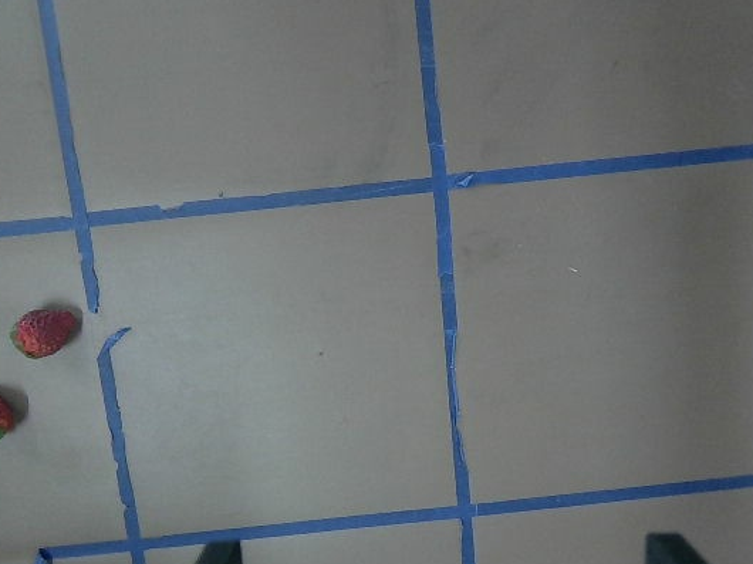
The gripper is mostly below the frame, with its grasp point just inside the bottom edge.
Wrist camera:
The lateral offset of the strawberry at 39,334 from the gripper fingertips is 24.5 centimeters left.
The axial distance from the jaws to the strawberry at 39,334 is 27.2 centimeters.
